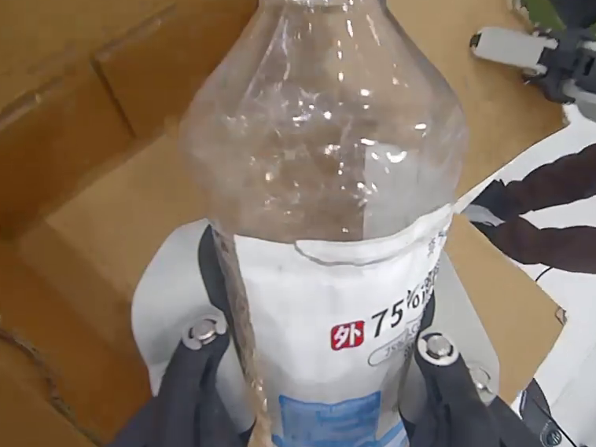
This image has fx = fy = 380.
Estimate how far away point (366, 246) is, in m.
0.069
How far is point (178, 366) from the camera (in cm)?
7.9
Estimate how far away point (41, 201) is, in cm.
28.2
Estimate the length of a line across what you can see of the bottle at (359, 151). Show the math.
Actual size ≈ 5.4 cm
Edges: (201, 185), (465, 129)
Apparent size = √((465 - 201)² + (185 - 129)²) = 270 px
